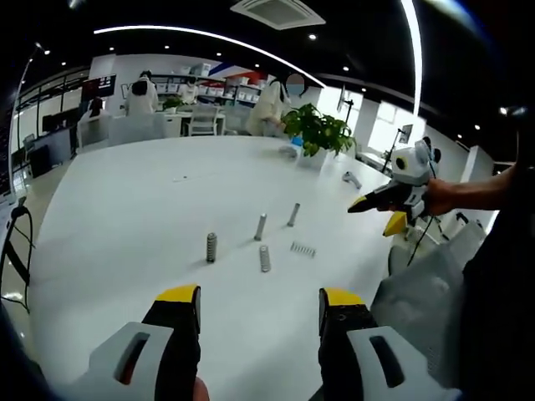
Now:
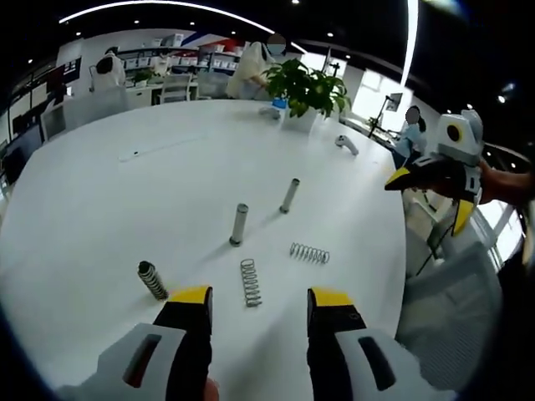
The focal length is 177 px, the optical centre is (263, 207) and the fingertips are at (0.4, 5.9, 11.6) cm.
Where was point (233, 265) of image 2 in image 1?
[255, 251]
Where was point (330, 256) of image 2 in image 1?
[317, 253]
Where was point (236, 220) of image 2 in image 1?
[259, 224]
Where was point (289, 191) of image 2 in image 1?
[293, 212]
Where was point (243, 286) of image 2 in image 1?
[260, 264]
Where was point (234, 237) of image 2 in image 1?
[257, 235]
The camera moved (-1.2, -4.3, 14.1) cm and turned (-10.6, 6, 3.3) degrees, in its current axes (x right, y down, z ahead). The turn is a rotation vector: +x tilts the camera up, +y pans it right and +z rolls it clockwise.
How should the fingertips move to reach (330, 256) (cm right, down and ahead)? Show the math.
Match in image 1: (317, 253)
Lens distortion: small
Corrected for the turn = (317, 253) rotated by (10.6, -6, -3.3) degrees = (298, 216)
Disparity in y = 216 - 256 = -40 px
Pixels from centre = 216 - 207 = 9 px
Depth = (focal length × move down - pixels from centre × move ahead) / disparity = (177 × (-4.3) - 9 × 14.1) / (-40) = (-761.1 - 126.9) / (-40) = -888 / (-40) = 22.2 cm
Right of the camera ≈ 9.2 cm
Down from the camera ≈ 6.7 cm
From the fingertips = (right, down, depth) - fingertips = (9.2, 6.7, 22.2) - (0.4, 5.9, 11.6) = (8.8, 0.8, 10.6) cm
Would closing now pinch that exact spot? no
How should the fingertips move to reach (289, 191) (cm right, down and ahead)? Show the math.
Match in image 1: (293, 212)
Lens distortion: small
Corrected for the turn = (293, 212) rotated by (10.6, -6, -3.3) degrees = (274, 178)
Disparity in x = 274 - 289 = -15 px
Pixels from centre = 274 - 263 = 11 px
Depth = (focal length × move right - pixels from centre × move ahead) / disparity = (177 × (-1.2) - 11 × 14.1) / (-15) = (-212.4 - 155.1) / (-15) = -367.5 / (-15) = 24.5 cm
Right of the camera = (x - centre x) × depth / focal length = (289 - 263) × 24.5 / 177 = 3.6 cm
Down from the camera = (y - centre y) × depth / focal length = (191 - 207) × 24.5 / 177 = -2.2 cm
From the fingertips = (right, down, depth) - fingertips = (3.6, -2.2, 24.5) - (0.4, 5.9, 11.6) = (3.2, -8.1, 12.9) cm
Would closing now pinch that exact spot? no
